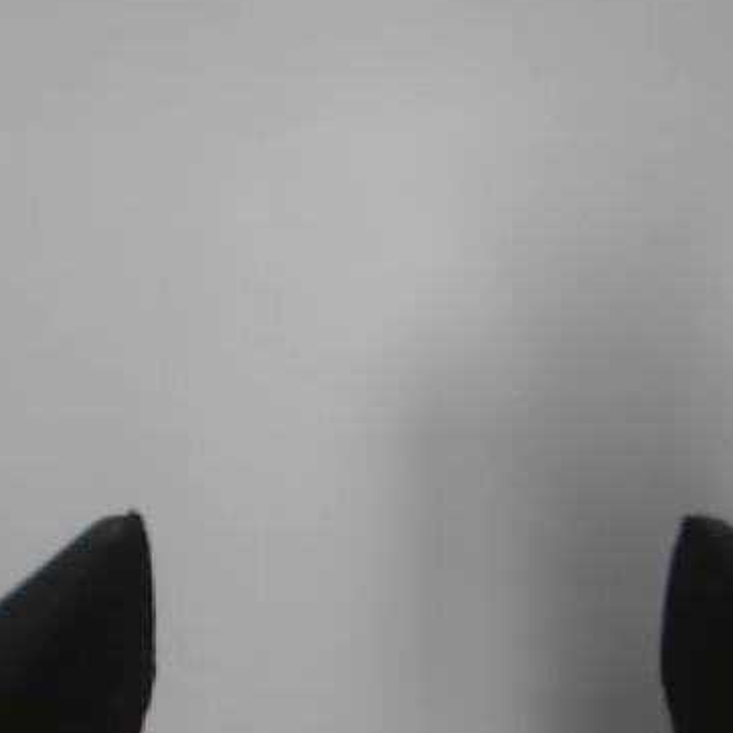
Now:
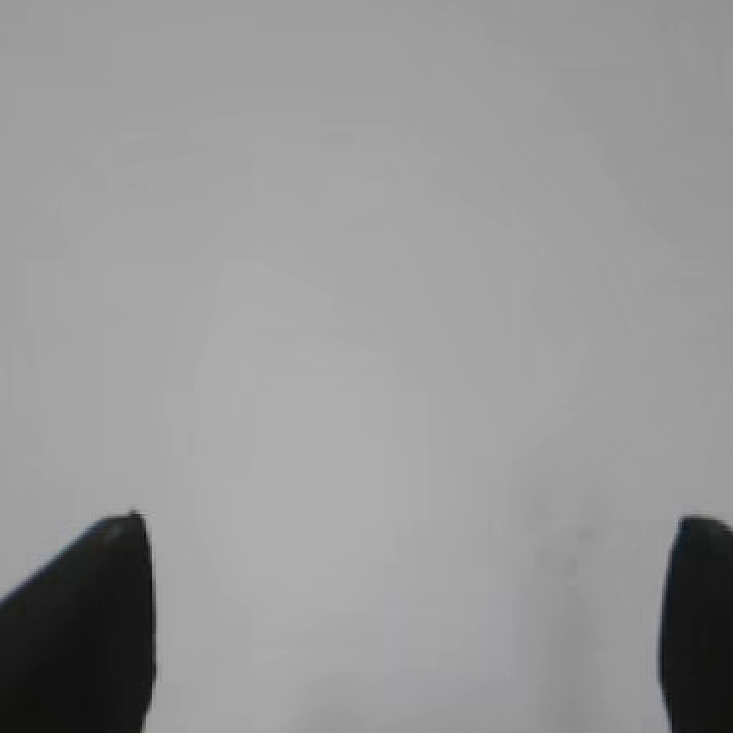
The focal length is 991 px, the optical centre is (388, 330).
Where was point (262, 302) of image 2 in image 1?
[340, 541]
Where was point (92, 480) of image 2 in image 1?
[201, 711]
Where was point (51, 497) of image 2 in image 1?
[168, 724]
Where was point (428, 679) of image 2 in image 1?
out of view
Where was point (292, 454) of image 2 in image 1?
[375, 694]
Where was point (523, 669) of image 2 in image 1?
out of view
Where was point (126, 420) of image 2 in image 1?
[225, 656]
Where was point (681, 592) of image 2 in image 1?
on the gripper
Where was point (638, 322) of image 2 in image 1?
hidden
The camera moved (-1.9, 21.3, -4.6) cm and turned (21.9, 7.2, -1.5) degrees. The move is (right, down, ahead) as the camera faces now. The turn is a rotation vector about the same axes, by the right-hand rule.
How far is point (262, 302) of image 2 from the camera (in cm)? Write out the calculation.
Match in image 1: (340, 541)
Lens distortion: small
Without the rotation = (340, 541) rotated by (-21.9, -7.2, 1.5) degrees = (180, 1001)
Parallax in y = 1001 − 302 = 699 px
Pixels from centre = 1001 − 330 = 671 px
Depth = (focal length × move down − pixels from centre × move ahead) / parallax = (991 × 21.3 − 671 × (-4.6)) / 699 = (21108.3 − (-3086.6)) / 699 = 24194.9 / 699 = 34.6 cm
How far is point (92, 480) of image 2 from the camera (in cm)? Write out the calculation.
Match in image 1: (201, 711)
Lens distortion: small
Without the rotation = (201, 711) rotated by (-21.9, -7.2, 1.5) degrees = (-26, 1273)
Parallax in y = 1273 − 480 = 793 px
Pixels from centre = 1273 − 330 = 943 px
Depth = (focal length × move down − pixels from centre × move ahead) / parallax = (991 × 21.3 − 943 × (-4.6)) / 793 = (21108.3 − (-4337.8)) / 793 = 25446.1 / 793 = 32.1 cm
